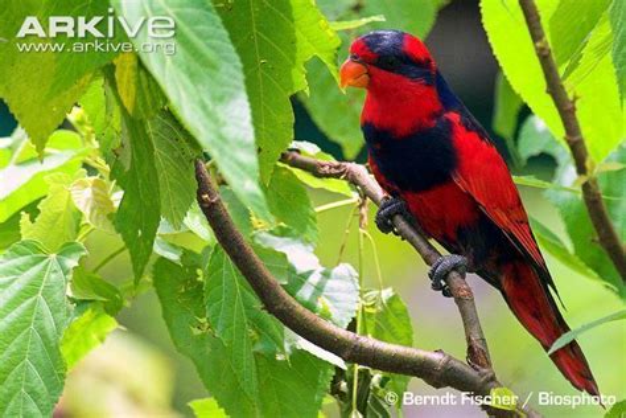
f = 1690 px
What is the distance between the camera and the tree branch at (415, 241)? Measure in m.
1.32
What is the distance between the camera and the green leaf at (138, 193)? Measure in m.
1.02
What is the distance between the camera and point (176, 269)? Measure in m.
1.26
